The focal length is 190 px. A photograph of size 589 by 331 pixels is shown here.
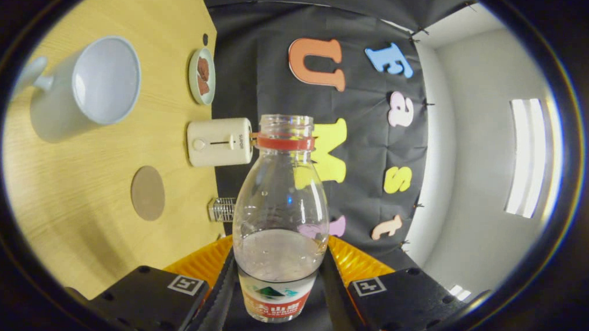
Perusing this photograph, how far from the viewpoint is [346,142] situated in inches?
36.72

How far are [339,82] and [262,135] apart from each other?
35.62 inches

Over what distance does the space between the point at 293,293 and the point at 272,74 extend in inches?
33.18

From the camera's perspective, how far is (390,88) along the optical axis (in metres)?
0.960

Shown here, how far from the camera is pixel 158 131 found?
25.9 cm

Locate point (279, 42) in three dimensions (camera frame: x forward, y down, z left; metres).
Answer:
(0.703, -0.646, 0.057)

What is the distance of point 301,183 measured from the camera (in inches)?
3.87

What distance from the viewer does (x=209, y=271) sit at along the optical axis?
0.265ft

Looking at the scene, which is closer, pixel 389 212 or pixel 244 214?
pixel 244 214

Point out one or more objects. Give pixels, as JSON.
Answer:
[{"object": "cup", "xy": [85, 88]}]

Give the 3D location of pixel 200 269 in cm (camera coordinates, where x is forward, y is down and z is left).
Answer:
(8.1, 6.7, 5.0)

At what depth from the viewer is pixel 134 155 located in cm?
19.1

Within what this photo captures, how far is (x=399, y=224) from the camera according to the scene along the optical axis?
1.268m

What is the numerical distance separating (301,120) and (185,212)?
370 mm

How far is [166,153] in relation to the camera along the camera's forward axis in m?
0.292

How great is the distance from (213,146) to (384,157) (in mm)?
972

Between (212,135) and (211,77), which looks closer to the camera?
(212,135)

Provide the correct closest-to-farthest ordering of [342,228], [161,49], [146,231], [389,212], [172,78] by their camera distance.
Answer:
1. [146,231]
2. [161,49]
3. [172,78]
4. [342,228]
5. [389,212]
